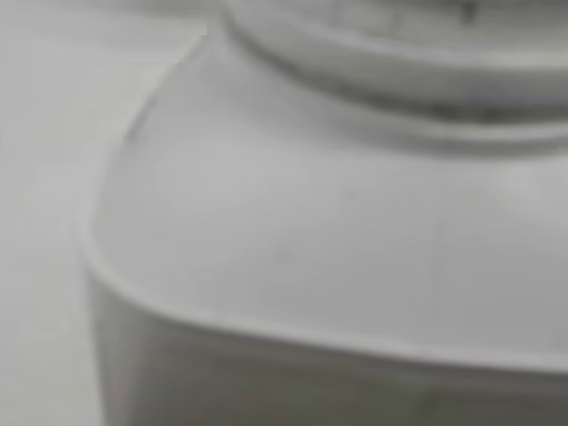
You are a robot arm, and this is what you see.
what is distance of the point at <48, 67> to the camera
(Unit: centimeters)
About 27.7 centimeters.

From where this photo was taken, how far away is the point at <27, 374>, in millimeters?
About 171 millimeters.

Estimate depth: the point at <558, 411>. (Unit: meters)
About 0.108 meters.

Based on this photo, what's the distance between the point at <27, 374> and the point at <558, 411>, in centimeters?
About 10.6 centimeters.

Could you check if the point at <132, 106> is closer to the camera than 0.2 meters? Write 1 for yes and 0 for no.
0

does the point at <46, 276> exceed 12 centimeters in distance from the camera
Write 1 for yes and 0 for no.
1

